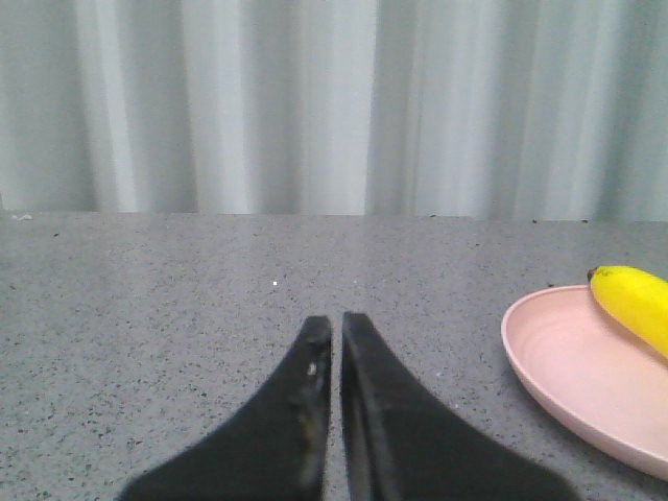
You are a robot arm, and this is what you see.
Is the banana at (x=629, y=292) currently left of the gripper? No.
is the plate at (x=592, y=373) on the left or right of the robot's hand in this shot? right
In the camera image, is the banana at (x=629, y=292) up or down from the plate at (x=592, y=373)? up
